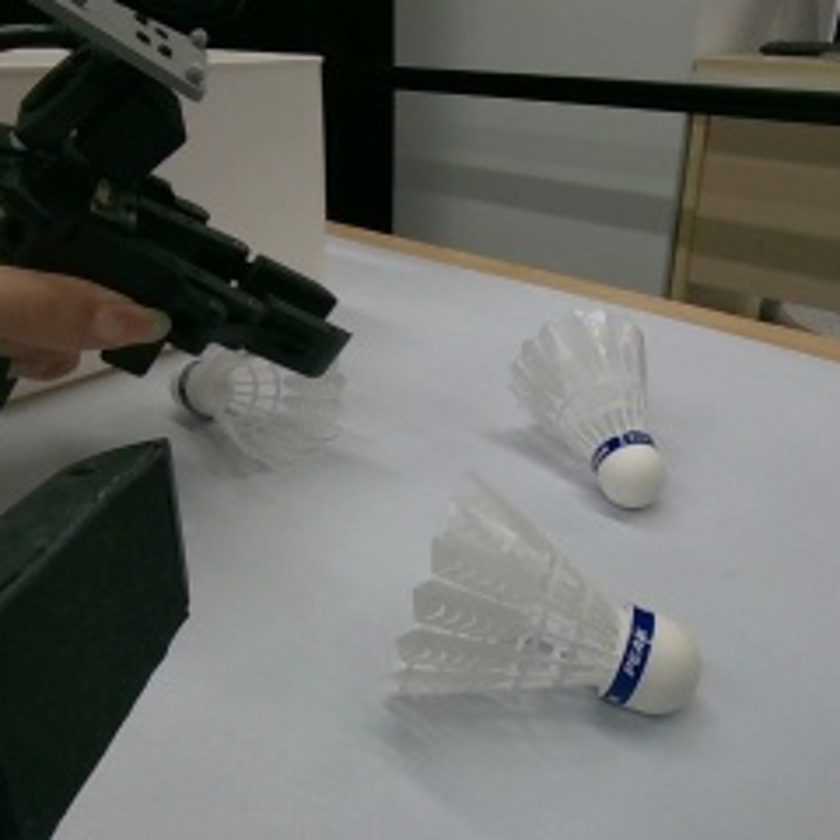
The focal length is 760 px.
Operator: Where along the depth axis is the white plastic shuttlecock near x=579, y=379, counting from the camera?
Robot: 12.1 inches
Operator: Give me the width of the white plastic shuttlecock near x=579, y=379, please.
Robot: 1.8 inches
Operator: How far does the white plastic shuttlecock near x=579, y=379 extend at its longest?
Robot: 2.7 inches
